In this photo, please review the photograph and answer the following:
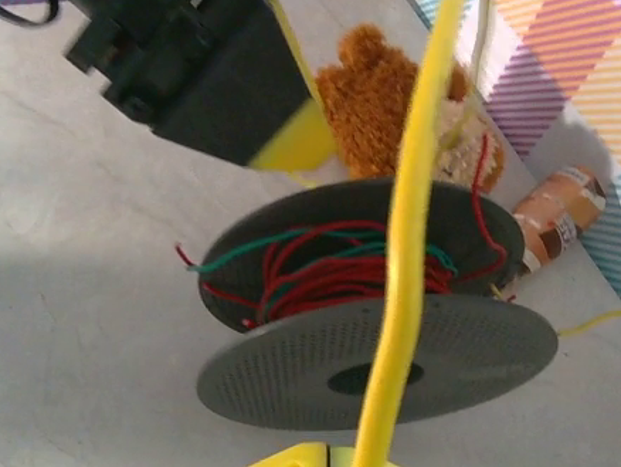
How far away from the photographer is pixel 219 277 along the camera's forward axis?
27.1 cm

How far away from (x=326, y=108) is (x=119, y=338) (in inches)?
10.18

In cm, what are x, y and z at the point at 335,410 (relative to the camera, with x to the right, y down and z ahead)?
(1.4, 10.0, 31.0)

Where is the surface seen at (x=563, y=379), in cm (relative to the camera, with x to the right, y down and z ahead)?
(20.8, 12.0, 44.6)

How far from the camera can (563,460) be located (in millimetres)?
406

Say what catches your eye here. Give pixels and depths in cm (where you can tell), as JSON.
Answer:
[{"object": "plush toy", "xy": [377, 101], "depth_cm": 47.9}, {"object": "yellow cable", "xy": [413, 239]}]

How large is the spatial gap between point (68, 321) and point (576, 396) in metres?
0.40

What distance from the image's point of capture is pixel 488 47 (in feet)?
2.03

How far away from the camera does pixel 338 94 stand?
1.598 ft

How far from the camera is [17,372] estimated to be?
0.38m

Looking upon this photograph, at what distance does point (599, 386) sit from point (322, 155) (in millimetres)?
361

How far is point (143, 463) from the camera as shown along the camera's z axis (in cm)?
35.7

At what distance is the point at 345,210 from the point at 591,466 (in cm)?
31.1

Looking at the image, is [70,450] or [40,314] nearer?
[70,450]

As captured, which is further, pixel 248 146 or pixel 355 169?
pixel 355 169

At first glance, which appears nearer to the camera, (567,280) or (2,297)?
(2,297)

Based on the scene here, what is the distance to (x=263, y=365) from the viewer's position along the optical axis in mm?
246

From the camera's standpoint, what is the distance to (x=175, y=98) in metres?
0.20
